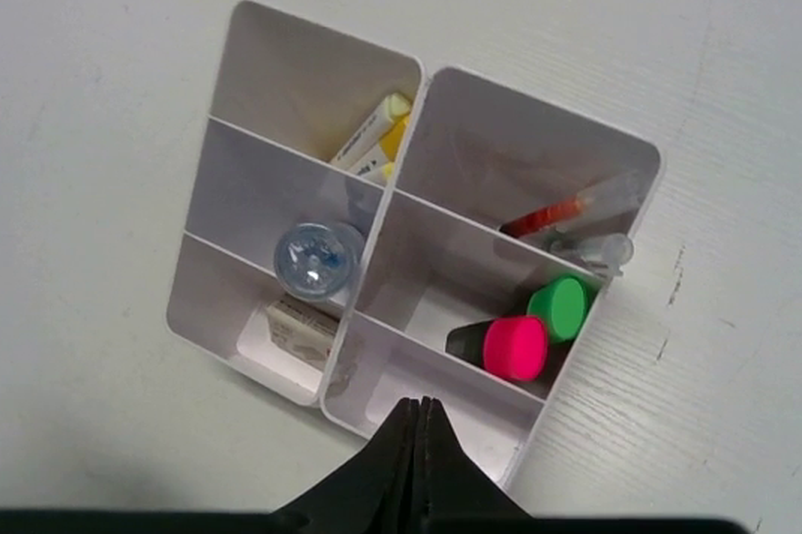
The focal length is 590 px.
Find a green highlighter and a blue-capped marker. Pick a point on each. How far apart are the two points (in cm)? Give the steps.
Green highlighter: pixel (564, 306), depth ≈ 23.1 cm
Blue-capped marker: pixel (320, 257), depth ≈ 23.1 cm
Difference across the image ≈ 9.8 cm
Depth difference = 23.1 - 23.1 = 0.0 cm
Distance = sqrt(difference across the image^2 + depth difference^2) = sqrt(9.8^2 + 0.0^2) = 9.8 cm
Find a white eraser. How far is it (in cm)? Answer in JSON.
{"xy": [300, 321], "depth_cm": 32.4}
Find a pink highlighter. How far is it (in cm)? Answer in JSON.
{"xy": [517, 347], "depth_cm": 23.3}
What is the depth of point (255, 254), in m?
0.338
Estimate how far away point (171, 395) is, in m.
0.363
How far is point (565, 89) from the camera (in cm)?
36.4
